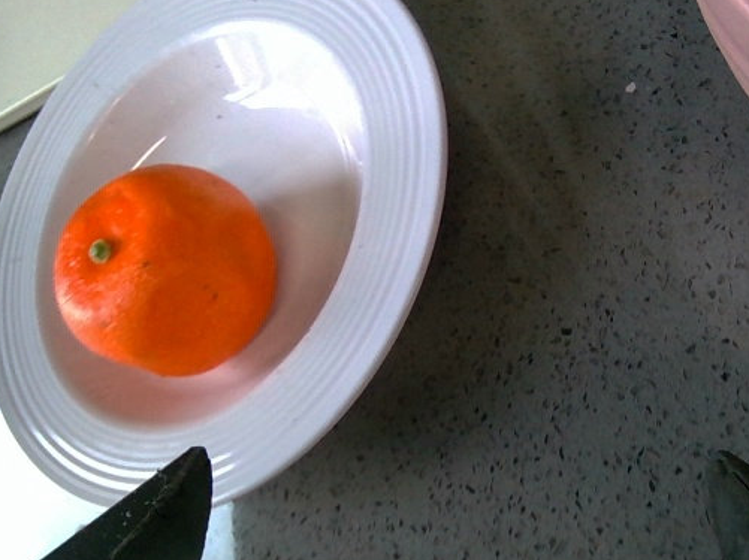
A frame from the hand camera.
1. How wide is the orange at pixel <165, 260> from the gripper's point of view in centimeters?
Approx. 7.3 cm.
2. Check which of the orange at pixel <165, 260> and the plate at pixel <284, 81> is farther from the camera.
The plate.
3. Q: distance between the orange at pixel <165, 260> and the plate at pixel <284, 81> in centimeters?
Approx. 9.6 cm.
